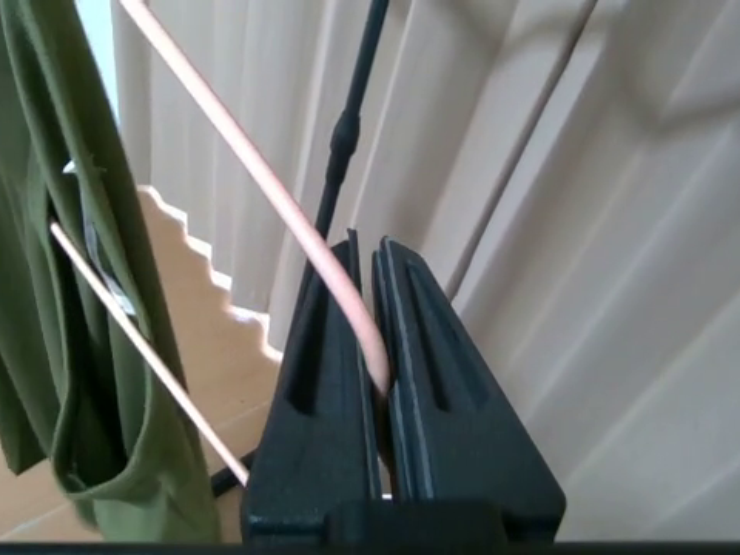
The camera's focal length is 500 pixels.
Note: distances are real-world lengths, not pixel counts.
distance from the point at (x=179, y=139) to the point at (x=233, y=412)?
approximately 27.0 inches
Camera distance of the point at (x=699, y=478)?
approximately 27.0 inches
Is it the case that the point at (x=258, y=111) is closer to the camera than the point at (x=262, y=279)? Yes or no?
yes
please estimate depth for the point at (x=179, y=139)
approximately 48.0 inches
how far behind the point at (x=40, y=526), depth-wise, is the point at (x=233, y=412)?
approximately 10.3 inches
Find the depth of the point at (x=466, y=84).
approximately 25.1 inches
Please determine how far apart the point at (x=258, y=111) and the point at (x=262, y=279) are.
approximately 17.5 inches
